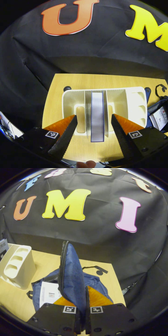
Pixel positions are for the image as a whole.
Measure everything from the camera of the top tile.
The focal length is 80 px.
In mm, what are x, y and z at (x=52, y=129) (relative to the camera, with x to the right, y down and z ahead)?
(-51, 76, 84)

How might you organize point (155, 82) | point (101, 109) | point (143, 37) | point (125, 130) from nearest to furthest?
point (125, 130), point (101, 109), point (143, 37), point (155, 82)

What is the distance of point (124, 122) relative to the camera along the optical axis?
94 mm

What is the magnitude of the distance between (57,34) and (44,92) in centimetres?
65.6

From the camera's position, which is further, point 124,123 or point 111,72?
point 111,72

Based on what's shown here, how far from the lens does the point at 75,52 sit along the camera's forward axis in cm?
39.5

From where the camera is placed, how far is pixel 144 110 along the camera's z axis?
0.214 meters

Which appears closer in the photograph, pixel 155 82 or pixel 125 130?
pixel 125 130

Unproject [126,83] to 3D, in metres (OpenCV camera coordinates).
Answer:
(0.309, -0.004, 0.481)

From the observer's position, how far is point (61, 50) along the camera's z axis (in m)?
0.384

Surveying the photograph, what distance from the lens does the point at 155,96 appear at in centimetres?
37.6

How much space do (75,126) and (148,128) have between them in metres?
0.130

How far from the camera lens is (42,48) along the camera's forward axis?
370 millimetres

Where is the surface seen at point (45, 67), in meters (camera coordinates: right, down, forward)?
(-0.322, -0.152, 0.535)

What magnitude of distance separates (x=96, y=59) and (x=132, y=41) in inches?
9.70

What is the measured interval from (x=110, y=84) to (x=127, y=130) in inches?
17.69

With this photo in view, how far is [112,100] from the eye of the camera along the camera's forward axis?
1.150 feet

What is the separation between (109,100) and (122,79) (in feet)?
0.831

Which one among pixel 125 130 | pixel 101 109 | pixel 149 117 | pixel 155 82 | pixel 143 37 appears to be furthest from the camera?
pixel 155 82

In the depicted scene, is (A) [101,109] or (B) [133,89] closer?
(A) [101,109]

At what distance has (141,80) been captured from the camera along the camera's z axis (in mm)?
482

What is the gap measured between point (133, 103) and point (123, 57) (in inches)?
11.86

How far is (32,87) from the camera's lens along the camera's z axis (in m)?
0.576
